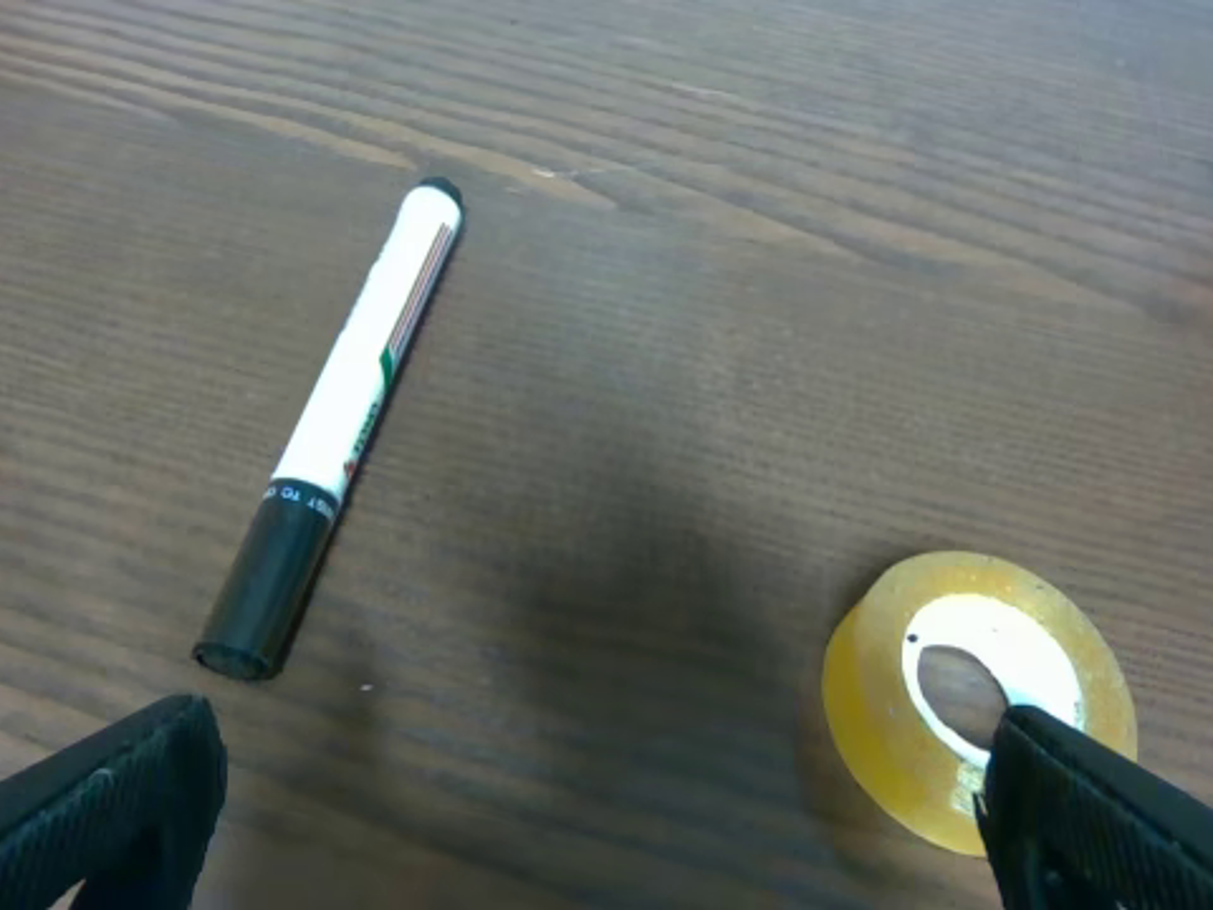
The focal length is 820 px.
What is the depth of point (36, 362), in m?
0.20
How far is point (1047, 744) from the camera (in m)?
0.08
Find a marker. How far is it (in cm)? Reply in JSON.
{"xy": [264, 597], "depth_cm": 16.0}
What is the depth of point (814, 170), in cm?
26.6
